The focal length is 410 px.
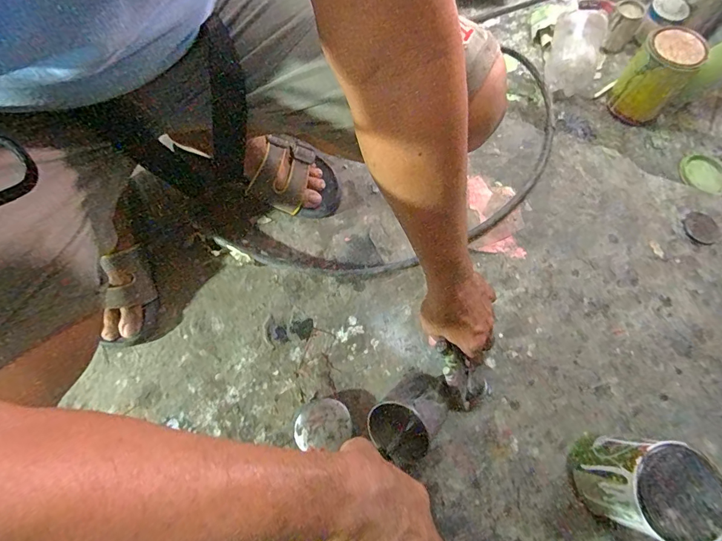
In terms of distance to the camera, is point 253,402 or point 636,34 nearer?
point 253,402

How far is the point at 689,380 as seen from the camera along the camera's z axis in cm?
57.8

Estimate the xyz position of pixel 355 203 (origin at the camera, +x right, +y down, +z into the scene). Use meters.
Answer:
(-0.008, -0.112, 0.669)

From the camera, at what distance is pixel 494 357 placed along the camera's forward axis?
0.59 m

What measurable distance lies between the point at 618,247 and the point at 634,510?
392 mm

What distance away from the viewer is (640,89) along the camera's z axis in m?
0.71

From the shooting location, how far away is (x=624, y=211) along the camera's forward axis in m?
0.65

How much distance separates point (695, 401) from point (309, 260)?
60.8 centimetres

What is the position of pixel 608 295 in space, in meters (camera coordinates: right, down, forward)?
(0.389, 0.039, 0.614)

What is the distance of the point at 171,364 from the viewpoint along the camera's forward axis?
1.952ft

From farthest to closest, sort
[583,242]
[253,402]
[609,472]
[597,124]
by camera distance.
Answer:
1. [597,124]
2. [583,242]
3. [253,402]
4. [609,472]

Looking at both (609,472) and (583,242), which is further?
(583,242)

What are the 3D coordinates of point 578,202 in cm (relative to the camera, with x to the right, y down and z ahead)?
(37.0, -11.6, 66.3)

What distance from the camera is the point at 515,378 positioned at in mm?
583

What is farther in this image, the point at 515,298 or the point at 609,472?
the point at 515,298

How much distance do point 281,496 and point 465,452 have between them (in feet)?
1.22

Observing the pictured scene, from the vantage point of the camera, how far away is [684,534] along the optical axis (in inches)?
15.25

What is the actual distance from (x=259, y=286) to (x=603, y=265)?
54.6 cm

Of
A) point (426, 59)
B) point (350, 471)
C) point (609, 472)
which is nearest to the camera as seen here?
point (426, 59)

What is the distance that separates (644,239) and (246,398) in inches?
26.45

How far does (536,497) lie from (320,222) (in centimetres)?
49.9

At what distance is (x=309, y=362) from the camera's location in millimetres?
595

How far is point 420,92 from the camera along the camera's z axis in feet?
0.87
